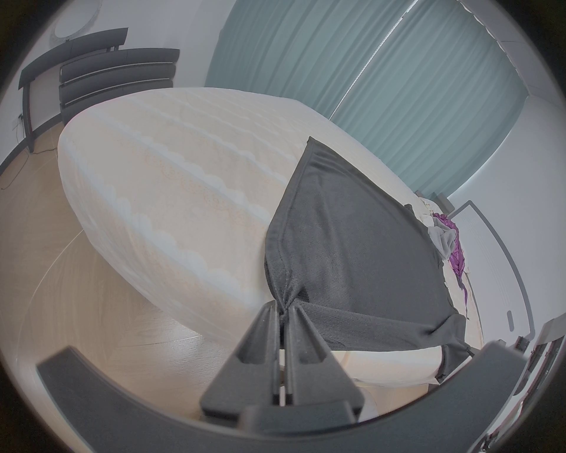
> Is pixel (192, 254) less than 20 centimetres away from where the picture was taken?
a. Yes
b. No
a
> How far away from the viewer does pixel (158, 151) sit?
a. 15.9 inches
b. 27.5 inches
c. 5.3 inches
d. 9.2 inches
c
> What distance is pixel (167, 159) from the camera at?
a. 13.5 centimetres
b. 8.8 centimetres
a
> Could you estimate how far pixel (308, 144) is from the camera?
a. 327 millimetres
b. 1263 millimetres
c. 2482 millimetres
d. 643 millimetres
a
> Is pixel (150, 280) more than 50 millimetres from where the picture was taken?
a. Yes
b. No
a
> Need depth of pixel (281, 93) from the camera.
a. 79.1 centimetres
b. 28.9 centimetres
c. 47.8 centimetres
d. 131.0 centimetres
d
